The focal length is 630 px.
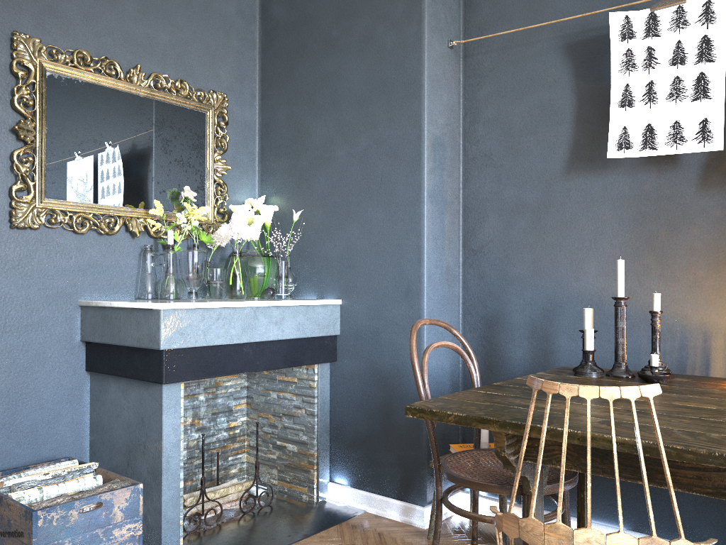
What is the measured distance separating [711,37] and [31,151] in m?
2.59

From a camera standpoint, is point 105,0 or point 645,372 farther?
point 105,0

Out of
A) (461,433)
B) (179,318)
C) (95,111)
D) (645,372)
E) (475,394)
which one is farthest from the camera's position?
(461,433)

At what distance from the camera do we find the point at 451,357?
2.91 meters

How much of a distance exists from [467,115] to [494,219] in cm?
52

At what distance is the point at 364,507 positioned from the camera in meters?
2.90

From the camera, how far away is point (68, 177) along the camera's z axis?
2620 mm

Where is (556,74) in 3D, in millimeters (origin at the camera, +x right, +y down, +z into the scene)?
(827, -885, 2682)

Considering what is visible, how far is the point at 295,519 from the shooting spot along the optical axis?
277 cm

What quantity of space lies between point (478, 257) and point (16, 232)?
1955 mm

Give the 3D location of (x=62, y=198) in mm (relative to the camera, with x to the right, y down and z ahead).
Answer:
(-1244, -348, 2599)

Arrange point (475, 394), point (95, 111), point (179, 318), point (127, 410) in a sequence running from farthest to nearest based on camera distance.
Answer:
point (95, 111)
point (127, 410)
point (179, 318)
point (475, 394)

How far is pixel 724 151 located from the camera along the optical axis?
2.28m

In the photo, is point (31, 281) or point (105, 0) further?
point (105, 0)

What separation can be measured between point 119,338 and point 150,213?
63 cm

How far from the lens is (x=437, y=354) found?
111 inches

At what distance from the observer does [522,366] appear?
277 cm

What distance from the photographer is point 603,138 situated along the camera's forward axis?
2.55 metres

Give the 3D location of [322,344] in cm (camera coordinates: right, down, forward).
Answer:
(-19, 29, 299)

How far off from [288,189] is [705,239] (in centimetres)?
195

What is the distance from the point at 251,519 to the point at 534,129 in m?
2.11

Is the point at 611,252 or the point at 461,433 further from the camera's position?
the point at 461,433

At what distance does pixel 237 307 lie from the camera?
101 inches
